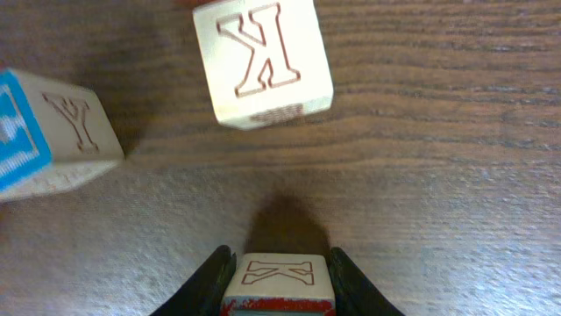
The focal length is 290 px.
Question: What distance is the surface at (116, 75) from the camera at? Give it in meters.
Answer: 0.110 meters

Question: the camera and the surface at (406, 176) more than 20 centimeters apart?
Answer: no

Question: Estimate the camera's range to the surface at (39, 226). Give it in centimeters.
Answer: 11.6 centimeters

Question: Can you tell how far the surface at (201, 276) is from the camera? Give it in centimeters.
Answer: 7.0 centimeters

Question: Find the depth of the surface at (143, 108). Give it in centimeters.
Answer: 10.8 centimeters

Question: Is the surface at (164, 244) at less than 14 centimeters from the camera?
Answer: yes

